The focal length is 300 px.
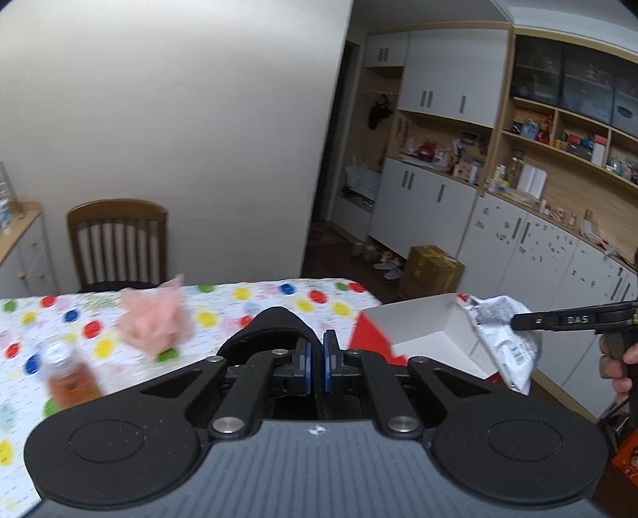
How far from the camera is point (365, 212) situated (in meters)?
2.89

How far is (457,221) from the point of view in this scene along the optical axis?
6.588ft

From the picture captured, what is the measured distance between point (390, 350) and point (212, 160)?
1.04 metres

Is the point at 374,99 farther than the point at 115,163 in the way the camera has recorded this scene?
Yes

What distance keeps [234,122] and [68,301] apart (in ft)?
3.03

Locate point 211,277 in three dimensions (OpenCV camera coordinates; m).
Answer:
(-0.503, 0.060, 1.365)

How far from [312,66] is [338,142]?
1.97m

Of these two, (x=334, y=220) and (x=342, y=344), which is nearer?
(x=342, y=344)

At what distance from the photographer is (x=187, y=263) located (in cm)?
126.7

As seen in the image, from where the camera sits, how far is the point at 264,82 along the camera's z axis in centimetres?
106.1

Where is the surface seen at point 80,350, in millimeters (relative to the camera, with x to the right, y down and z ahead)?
(-407, 147, 381)

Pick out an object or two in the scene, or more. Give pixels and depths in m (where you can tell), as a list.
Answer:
- black face mask (275, 325)
- box (423, 323): 0.592 m
- pink mesh bath puff (154, 319)
- packet (503, 335): 0.266 m
- dotted tablecloth (247, 297): 0.636 m

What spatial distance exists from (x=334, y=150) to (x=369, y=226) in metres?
0.95

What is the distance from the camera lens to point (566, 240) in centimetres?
132.3

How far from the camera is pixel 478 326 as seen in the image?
276 millimetres

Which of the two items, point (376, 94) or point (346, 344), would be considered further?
point (376, 94)

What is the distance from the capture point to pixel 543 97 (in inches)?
52.36

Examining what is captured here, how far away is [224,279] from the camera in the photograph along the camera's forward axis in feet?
4.62
